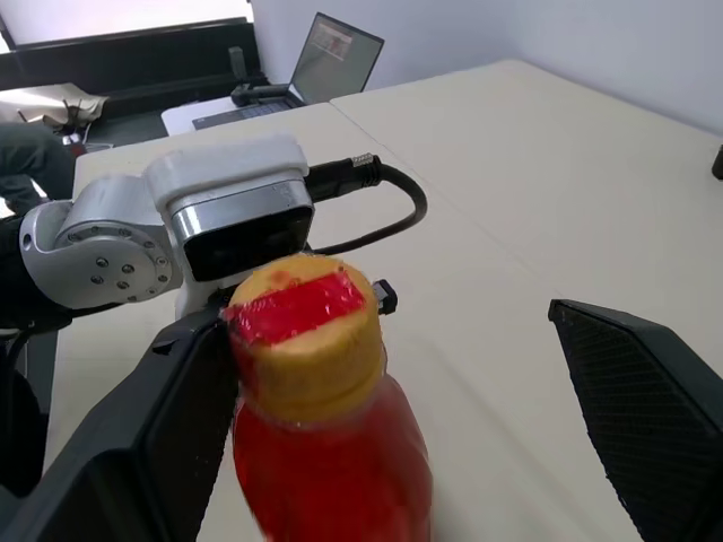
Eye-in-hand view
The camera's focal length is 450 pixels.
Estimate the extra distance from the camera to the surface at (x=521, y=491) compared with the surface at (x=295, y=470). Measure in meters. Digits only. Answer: 0.152
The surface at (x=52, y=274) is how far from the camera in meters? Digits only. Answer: 0.212
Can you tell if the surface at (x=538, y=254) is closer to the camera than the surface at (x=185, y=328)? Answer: No.
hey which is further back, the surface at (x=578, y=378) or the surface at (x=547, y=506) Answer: surface at (x=547, y=506)
